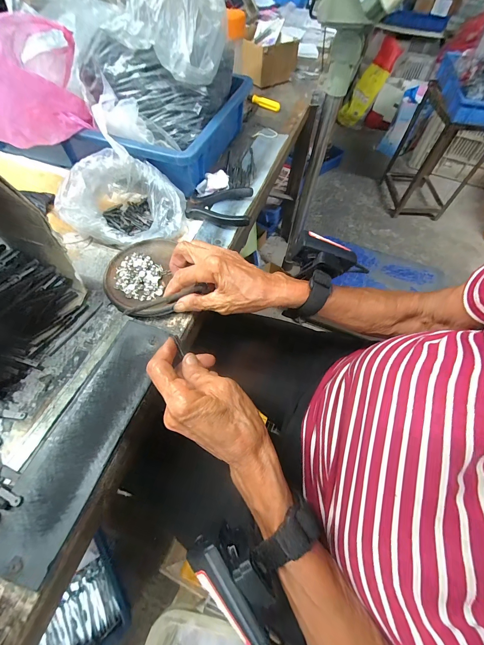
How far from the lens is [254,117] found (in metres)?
0.568

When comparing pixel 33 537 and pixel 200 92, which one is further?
pixel 200 92

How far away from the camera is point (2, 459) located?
23.6 centimetres

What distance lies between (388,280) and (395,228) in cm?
49.9

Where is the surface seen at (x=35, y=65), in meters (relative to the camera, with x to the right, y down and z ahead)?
(-0.297, -0.370, 0.393)

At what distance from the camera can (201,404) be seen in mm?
199

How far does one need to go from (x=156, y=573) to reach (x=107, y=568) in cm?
11.7

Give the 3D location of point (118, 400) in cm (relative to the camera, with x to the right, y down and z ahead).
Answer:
(-11.6, 7.3, 25.6)

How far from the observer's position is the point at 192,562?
0.640ft

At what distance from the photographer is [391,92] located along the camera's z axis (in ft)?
5.637

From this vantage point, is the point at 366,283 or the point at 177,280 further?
the point at 366,283

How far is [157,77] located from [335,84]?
1.434 feet

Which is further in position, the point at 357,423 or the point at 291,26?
the point at 291,26

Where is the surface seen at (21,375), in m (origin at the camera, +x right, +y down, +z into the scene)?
(-0.222, 0.053, 0.276)

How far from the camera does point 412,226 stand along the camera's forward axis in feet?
4.509

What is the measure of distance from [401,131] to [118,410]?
200.3 cm

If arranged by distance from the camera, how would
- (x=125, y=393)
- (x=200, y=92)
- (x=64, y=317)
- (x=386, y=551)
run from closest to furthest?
(x=386, y=551), (x=125, y=393), (x=64, y=317), (x=200, y=92)

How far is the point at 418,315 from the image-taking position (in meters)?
0.313

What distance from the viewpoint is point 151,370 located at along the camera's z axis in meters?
0.212

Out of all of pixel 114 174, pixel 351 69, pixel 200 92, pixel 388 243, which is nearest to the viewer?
pixel 114 174

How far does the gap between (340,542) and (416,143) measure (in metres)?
2.069

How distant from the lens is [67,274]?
1.016 ft

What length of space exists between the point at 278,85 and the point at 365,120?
1.609 meters
